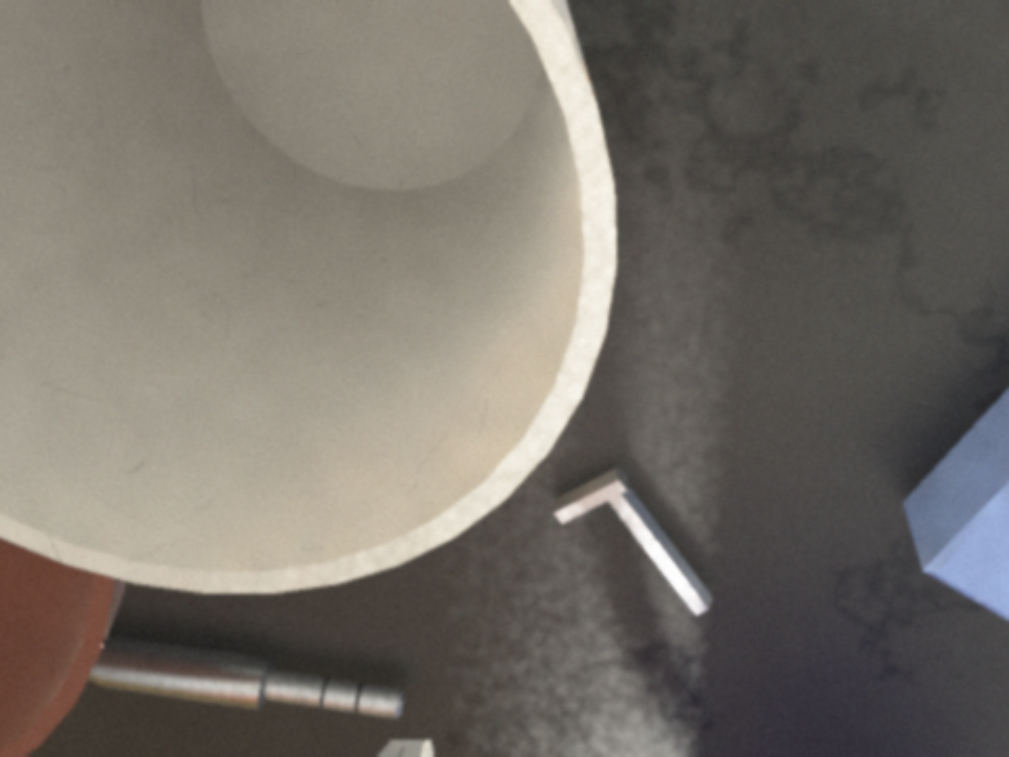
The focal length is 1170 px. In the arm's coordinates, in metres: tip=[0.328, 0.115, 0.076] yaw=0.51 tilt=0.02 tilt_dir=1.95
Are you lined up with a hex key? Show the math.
Hex key: pixel (640, 528)
Spot straight below the gripper: (768, 332)
Offset right in the image ≈ -0.025 m
Offset up in the image ≈ -0.041 m
Image right, in the arm's axes = (cos(yaw), sin(yaw)) = (cos(0.51), sin(0.51)) = (0.873, 0.488)
Image up, in the arm's axes = (-sin(yaw), cos(yaw)) = (-0.488, 0.873)
Move = offset right × image right + offset up × image up = -0.025 × (0.873, 0.488) + (-0.041) × (-0.488, 0.873) = (-0.002, -0.048) m
New position = tip + move = (0.328, 0.115) + (-0.002, -0.048) = (0.326, 0.067) m
Length of the move = √((-0.002)² + (-0.048)²) = 0.048 m
Lined up (within 0.02 m)? 0.048 ≥ 0.02, so no
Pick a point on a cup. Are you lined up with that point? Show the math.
Cup: pixel (282, 278)
Spot straight below the gripper: (768, 332)
Offset right in the image ≈ -0.076 m
Offset up in the image ≈ 0.028 m
Image right, in the arm's axes = (cos(yaw), sin(yaw)) = (cos(0.51), sin(0.51)) = (0.873, 0.488)
Image up, in the arm's axes = (-sin(yaw), cos(yaw)) = (-0.488, 0.873)
Move = offset right × image right + offset up × image up = -0.076 × (0.873, 0.488) + 0.028 × (-0.488, 0.873) = (-0.080, -0.013) m
New position = tip + move = (0.328, 0.115) + (-0.080, -0.013) = (0.248, 0.102) m
Length of the move = √((-0.080)² + (-0.013)²) = 0.081 m
Lined up (within 0.02 m)? 0.081 ≥ 0.02, so no
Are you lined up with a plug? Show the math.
Plug: pixel (230, 678)
Spot straight below the gripper: (768, 332)
Offset right in the image ≈ -0.115 m
Offset up in the image ≈ -0.076 m
Image right, in the arm's axes = (cos(yaw), sin(yaw)) = (cos(0.51), sin(0.51)) = (0.873, 0.488)
Image up, in the arm's axes = (-sin(yaw), cos(yaw)) = (-0.488, 0.873)
Move = offset right × image right + offset up × image up = -0.115 × (0.873, 0.488) + (-0.076) × (-0.488, 0.873) = (-0.063, -0.122) m
New position = tip + move = (0.328, 0.115) + (-0.063, -0.122) = (0.265, -0.007) m
Length of the move = √((-0.063)² + (-0.122)²) = 0.137 m
Lined up (within 0.02 m)? 0.137 ≥ 0.02, so no
